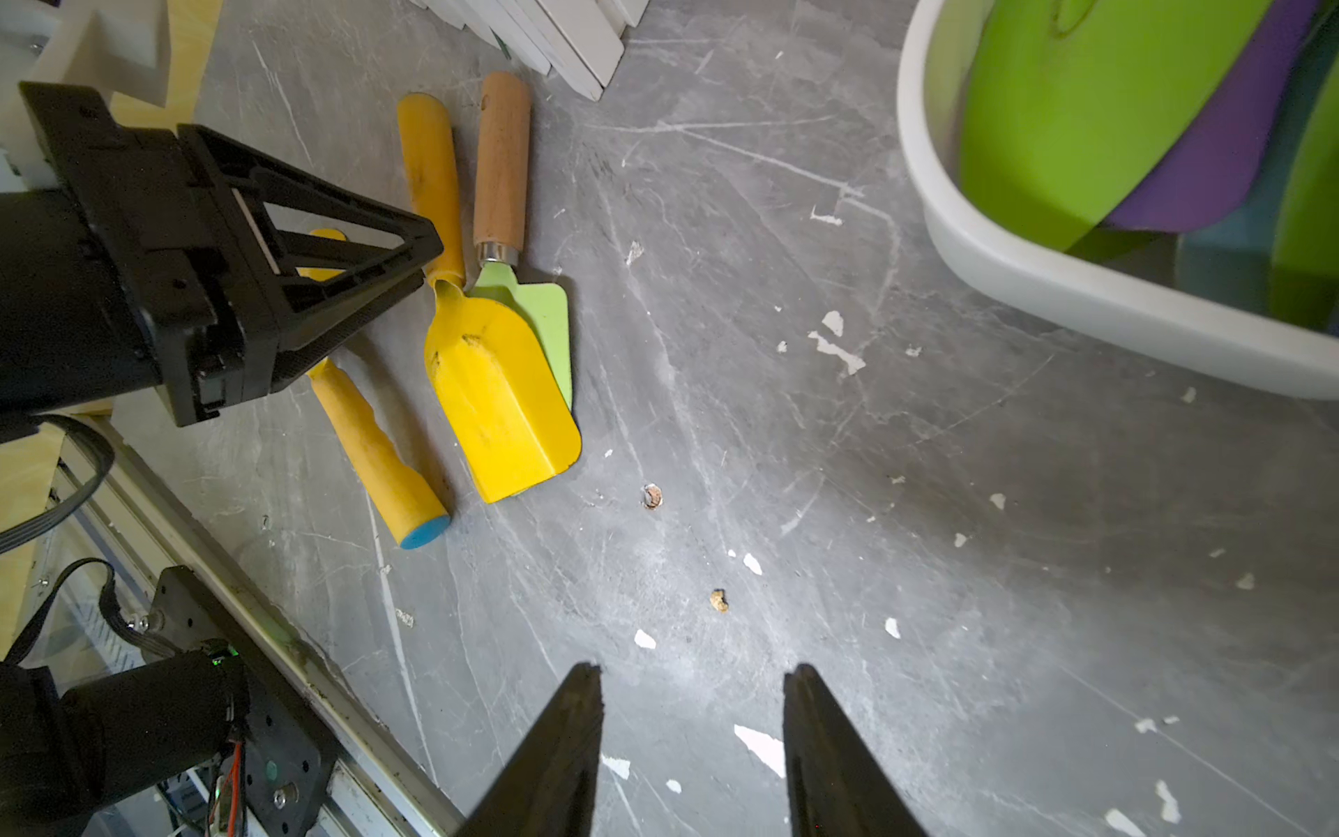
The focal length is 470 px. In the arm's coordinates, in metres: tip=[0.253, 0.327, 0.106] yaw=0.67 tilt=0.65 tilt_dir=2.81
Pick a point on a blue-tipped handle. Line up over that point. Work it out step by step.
Blue-tipped handle: pixel (377, 457)
Spot straight below the gripper: (780, 577)
Offset right in the image ≈ -0.199 m
Offset up in the image ≈ 0.042 m
Image right, in the arm's axes = (cos(yaw), sin(yaw)) = (cos(0.67), sin(0.67)) = (0.784, 0.621)
Image up, in the arm's axes = (-sin(yaw), cos(yaw)) = (-0.621, 0.784)
Move = offset right × image right + offset up × image up = -0.199 × (0.784, 0.621) + 0.042 × (-0.621, 0.784) = (-0.182, -0.091) m
New position = tip + move = (0.253, 0.327) + (-0.182, -0.091) = (0.071, 0.236) m
Length of the move = √((-0.182)² + (-0.091)²) = 0.203 m
Lined up to begin with (within 0.02 m)? 0.203 ≥ 0.02, so no
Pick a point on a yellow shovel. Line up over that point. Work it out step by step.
Yellow shovel: pixel (501, 391)
Spot straight below the gripper: (780, 577)
Offset right in the image ≈ -0.121 m
Offset up in the image ≈ 0.071 m
Image right, in the arm's axes = (cos(yaw), sin(yaw)) = (cos(0.67), sin(0.67)) = (0.784, 0.621)
Image up, in the arm's axes = (-sin(yaw), cos(yaw)) = (-0.621, 0.784)
Move = offset right × image right + offset up × image up = -0.121 × (0.784, 0.621) + 0.071 × (-0.621, 0.784) = (-0.139, -0.019) m
New position = tip + move = (0.253, 0.327) + (-0.139, -0.019) = (0.114, 0.308) m
Length of the move = √((-0.139)² + (-0.019)²) = 0.140 m
Lined up to begin with (within 0.02 m)? 0.140 ≥ 0.02, so no
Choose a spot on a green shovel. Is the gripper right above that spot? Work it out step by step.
Green shovel: pixel (549, 319)
Spot straight below the gripper: (780, 577)
Offset right in the image ≈ -0.105 m
Offset up in the image ≈ 0.104 m
Image right, in the arm's axes = (cos(yaw), sin(yaw)) = (cos(0.67), sin(0.67)) = (0.784, 0.621)
Image up, in the arm's axes = (-sin(yaw), cos(yaw)) = (-0.621, 0.784)
Move = offset right × image right + offset up × image up = -0.105 × (0.784, 0.621) + 0.104 × (-0.621, 0.784) = (-0.147, 0.016) m
New position = tip + move = (0.253, 0.327) + (-0.147, 0.016) = (0.106, 0.343) m
Length of the move = √((-0.147)² + 0.016²) = 0.148 m
Lined up (within 0.02 m)? 0.148 ≥ 0.02, so no
